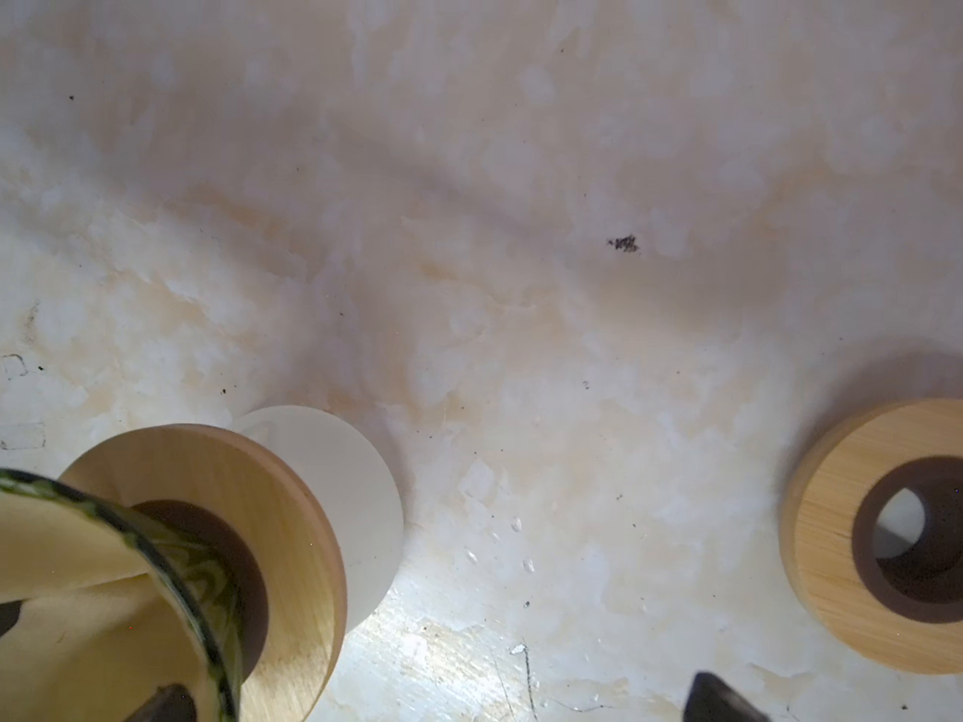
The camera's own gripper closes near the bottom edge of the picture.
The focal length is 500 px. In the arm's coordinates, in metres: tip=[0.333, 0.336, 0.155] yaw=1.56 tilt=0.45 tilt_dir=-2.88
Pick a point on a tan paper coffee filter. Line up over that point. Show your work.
Tan paper coffee filter: pixel (39, 638)
Where the gripper would land: (472, 523)
Offset right in the picture ≈ -0.101 m
Offset up in the picture ≈ -0.001 m
Picture right, in the arm's axes = (cos(yaw), sin(yaw)) = (cos(1.56), sin(1.56)) = (0.011, 1.000)
Picture up, in the arm's axes = (-sin(yaw), cos(yaw)) = (-1.000, 0.011)
Move = offset right × picture right + offset up × picture up = -0.101 × (0.011, 1.000) + (-0.001) × (-1.000, 0.011) = (0.000, -0.101) m
Goal = tip + move = (0.333, 0.336) + (0.000, -0.101) = (0.333, 0.235) m
Distance to move = √(0.000² + (-0.101)²) = 0.101 m
Already lined up (within 0.02 m)? 0.101 ≥ 0.02, so no
